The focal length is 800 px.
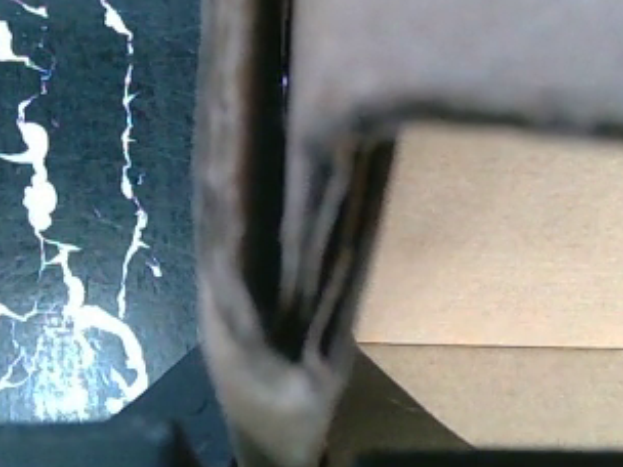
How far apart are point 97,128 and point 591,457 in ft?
0.63

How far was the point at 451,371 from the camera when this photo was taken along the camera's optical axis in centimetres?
21.0

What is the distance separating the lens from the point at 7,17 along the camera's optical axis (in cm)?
20.9

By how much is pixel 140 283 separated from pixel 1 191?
0.04 m

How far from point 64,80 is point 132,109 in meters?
0.02

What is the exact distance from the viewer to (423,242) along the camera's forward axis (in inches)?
7.74

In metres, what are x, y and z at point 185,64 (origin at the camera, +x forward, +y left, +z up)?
(0.211, 0.034, 0.045)

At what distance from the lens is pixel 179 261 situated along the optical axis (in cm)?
21.1

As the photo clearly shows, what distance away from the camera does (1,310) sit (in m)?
0.21

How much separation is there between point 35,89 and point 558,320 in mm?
149

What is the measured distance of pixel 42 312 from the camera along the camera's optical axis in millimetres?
209

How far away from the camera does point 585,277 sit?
0.20 m

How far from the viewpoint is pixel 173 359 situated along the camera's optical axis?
211 mm

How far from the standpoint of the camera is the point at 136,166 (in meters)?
0.21

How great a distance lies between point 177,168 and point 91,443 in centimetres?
18.1

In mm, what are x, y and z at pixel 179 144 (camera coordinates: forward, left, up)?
(211, 35, 24)

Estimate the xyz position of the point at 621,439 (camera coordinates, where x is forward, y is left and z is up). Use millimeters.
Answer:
(210, -81, -53)
